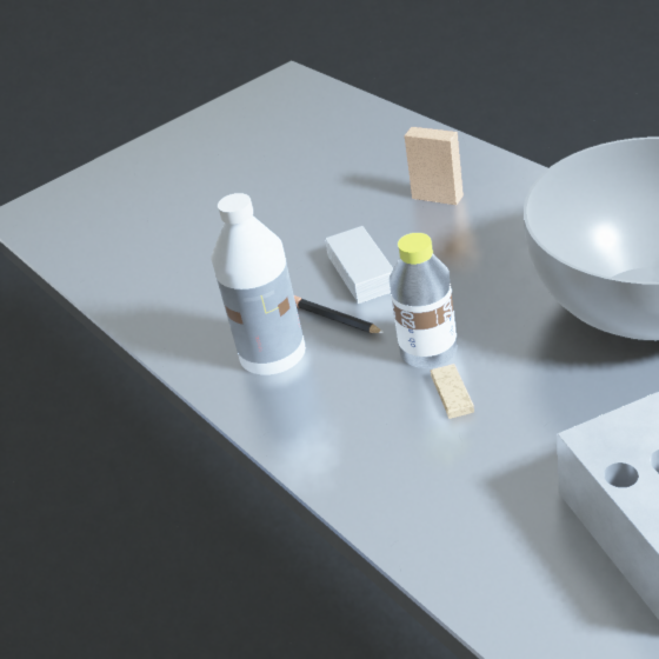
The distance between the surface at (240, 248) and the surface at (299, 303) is 16.3 cm.
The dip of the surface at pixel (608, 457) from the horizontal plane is 1°.
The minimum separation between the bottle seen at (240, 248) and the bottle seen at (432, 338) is 9.6 cm.
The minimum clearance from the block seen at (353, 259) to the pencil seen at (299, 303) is 2.5 cm.
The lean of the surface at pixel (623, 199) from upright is 26°.
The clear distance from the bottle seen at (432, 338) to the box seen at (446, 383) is 1.2 cm.
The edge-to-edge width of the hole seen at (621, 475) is 2.5 cm.
